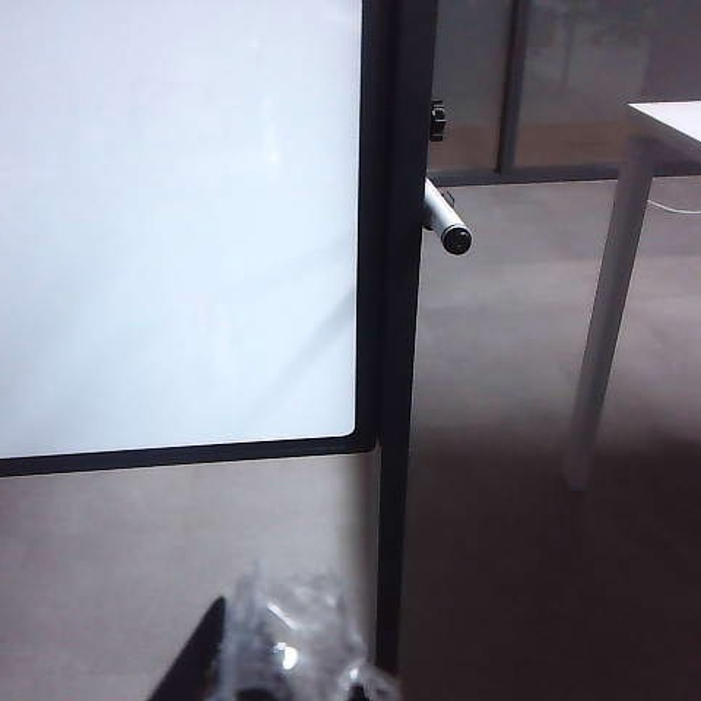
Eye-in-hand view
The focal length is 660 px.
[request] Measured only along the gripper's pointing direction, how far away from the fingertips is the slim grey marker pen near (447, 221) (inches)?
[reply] Approximately 11.5 inches.
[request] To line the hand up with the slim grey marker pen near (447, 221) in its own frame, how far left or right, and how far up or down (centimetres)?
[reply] Right: 8.6 centimetres, then down: 5.1 centimetres.
